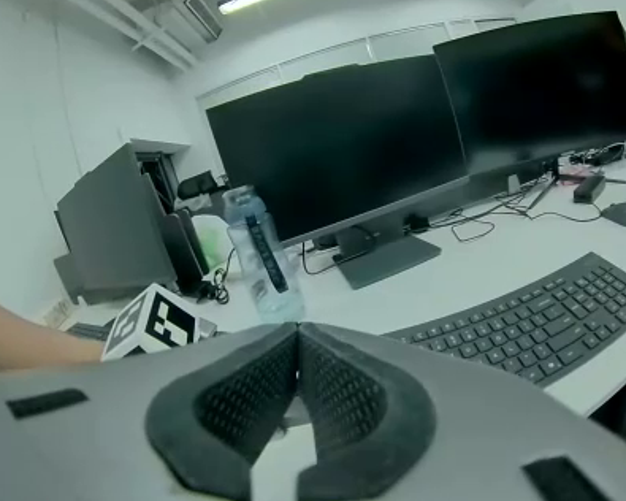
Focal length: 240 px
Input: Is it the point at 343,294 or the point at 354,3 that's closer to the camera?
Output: the point at 343,294
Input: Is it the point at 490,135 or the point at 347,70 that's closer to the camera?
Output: the point at 347,70
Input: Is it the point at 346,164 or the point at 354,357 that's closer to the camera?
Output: the point at 354,357
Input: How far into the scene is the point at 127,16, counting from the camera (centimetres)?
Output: 117.6 centimetres
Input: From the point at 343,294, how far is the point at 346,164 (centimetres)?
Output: 26.3 centimetres
